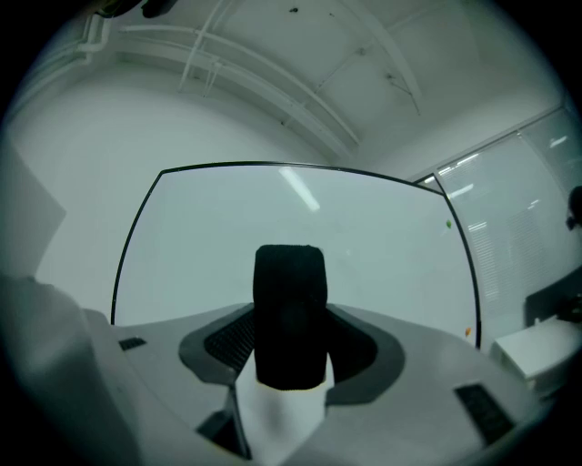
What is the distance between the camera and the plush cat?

I can't answer that: there isn't a plush cat in the photo.

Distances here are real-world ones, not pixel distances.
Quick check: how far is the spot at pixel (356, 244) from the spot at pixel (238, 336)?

29.5 cm

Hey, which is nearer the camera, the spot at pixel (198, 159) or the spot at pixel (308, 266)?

the spot at pixel (308, 266)

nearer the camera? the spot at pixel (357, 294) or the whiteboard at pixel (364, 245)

the spot at pixel (357, 294)

